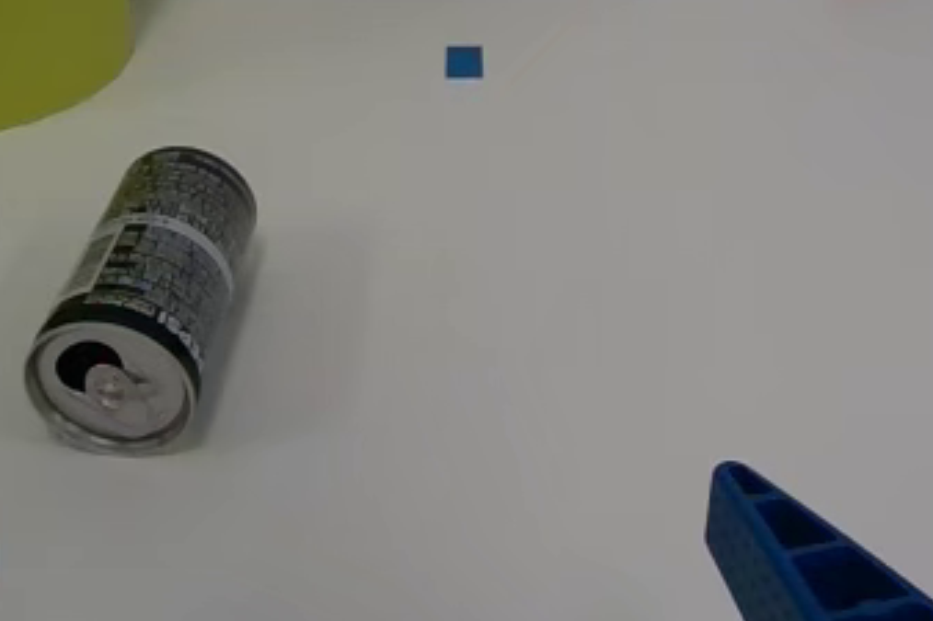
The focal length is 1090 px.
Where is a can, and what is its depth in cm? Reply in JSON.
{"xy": [128, 346], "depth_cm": 31.8}
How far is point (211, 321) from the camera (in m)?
0.343
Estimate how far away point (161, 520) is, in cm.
31.8
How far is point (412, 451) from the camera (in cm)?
33.6
